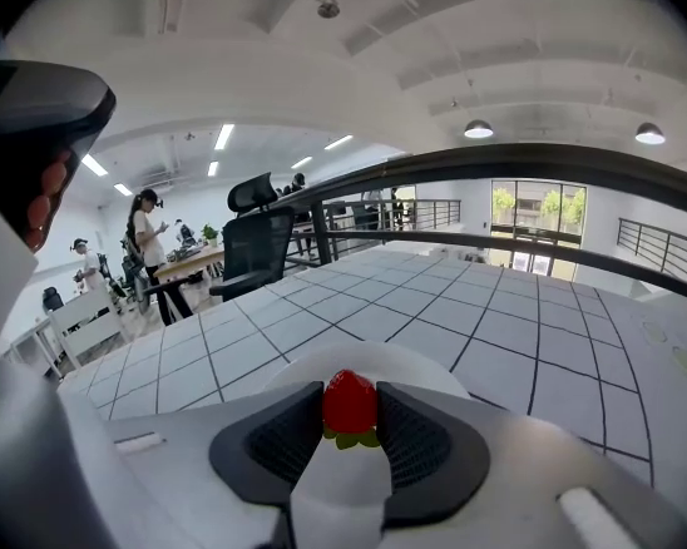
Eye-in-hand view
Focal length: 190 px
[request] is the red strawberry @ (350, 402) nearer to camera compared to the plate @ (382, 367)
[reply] Yes.
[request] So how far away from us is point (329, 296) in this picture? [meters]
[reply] About 0.297 meters.
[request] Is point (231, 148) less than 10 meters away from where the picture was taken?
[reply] Yes.
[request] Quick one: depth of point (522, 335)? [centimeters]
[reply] About 14.2 centimeters.
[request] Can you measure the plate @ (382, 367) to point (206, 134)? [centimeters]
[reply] About 575.6 centimeters.
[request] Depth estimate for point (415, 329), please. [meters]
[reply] About 0.189 meters.
